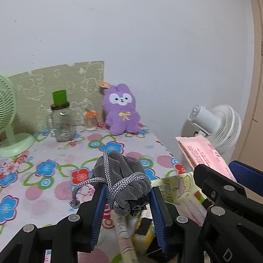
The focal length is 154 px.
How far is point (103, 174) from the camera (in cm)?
12.6
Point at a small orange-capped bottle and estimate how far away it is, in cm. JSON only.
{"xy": [91, 120], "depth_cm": 60.4}
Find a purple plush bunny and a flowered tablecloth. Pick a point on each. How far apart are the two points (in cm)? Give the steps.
Purple plush bunny: pixel (121, 110), depth ≈ 57.4 cm
Flowered tablecloth: pixel (25, 175), depth ≈ 38.6 cm
Difference in the image plane ≈ 36.4 cm
Depth difference = 57.4 - 38.6 = 18.8 cm
Distance = sqrt(difference in the image plane^2 + depth difference^2) = sqrt(36.4^2 + 18.8^2) = 41.0 cm
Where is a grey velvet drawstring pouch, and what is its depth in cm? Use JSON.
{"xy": [122, 175], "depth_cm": 12.8}
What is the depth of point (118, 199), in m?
0.113
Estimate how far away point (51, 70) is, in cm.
52.3
